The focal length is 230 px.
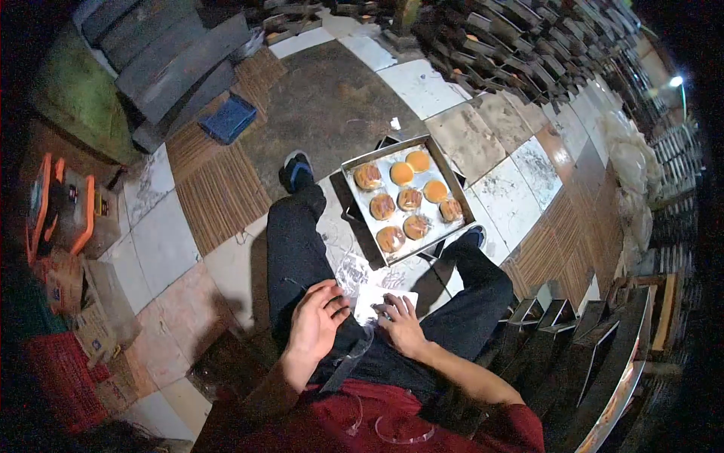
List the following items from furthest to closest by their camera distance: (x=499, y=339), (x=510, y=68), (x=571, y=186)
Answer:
(x=571, y=186)
(x=510, y=68)
(x=499, y=339)

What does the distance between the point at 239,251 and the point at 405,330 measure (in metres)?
0.716

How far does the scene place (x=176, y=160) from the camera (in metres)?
0.871

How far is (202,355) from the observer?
0.683 m

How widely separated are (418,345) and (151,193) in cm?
129.8

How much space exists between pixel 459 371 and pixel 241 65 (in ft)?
5.174

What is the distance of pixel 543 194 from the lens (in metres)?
1.047

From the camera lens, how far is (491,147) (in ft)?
3.469

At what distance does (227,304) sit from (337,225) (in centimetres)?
55.2

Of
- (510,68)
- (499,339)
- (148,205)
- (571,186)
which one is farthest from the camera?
(571,186)

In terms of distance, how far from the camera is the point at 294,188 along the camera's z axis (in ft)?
2.651

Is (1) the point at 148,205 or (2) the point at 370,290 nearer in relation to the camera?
(2) the point at 370,290

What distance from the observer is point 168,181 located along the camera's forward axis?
0.837 m

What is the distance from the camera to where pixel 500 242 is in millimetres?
958

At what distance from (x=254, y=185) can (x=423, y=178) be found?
27.71 inches

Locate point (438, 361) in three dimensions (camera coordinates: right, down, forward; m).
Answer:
(0.157, 0.259, 0.373)

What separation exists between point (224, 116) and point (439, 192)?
107.2cm

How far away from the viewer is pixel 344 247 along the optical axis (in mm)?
898

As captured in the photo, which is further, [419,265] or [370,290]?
[419,265]

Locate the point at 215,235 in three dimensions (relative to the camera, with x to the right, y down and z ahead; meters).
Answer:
(-0.590, 0.036, 0.835)

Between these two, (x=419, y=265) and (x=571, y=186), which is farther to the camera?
(x=571, y=186)

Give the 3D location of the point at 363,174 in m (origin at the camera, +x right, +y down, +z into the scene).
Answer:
(0.022, -0.196, 0.842)

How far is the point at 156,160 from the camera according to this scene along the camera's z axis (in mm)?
839
